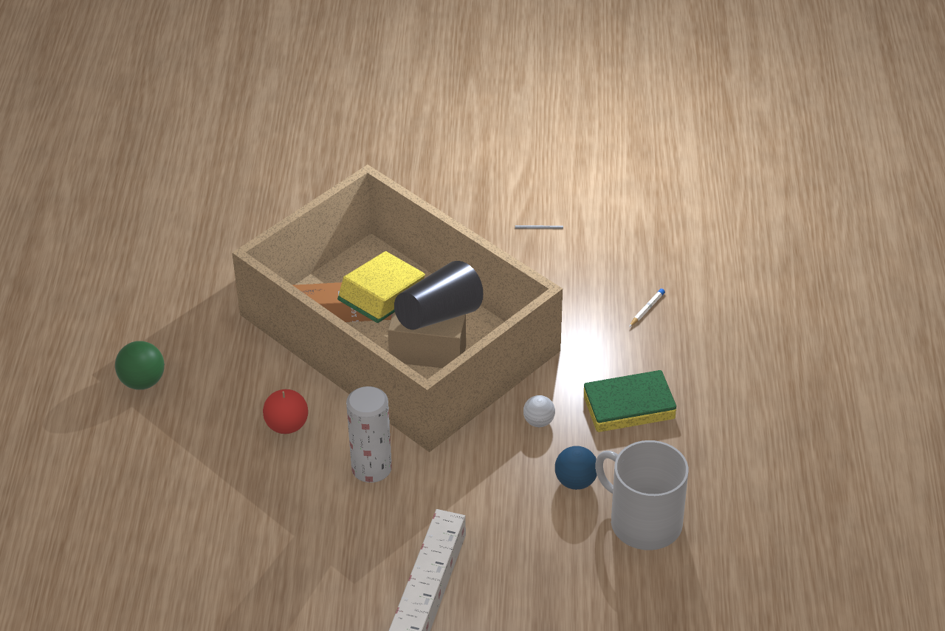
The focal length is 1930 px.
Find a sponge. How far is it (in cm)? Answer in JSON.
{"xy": [629, 400], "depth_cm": 259.4}
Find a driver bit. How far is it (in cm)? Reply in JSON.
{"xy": [540, 227], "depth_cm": 287.8}
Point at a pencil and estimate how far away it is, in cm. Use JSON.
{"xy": [647, 307], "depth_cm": 274.7}
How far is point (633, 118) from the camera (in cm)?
306.6
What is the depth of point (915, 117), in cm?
306.2
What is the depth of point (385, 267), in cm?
267.1
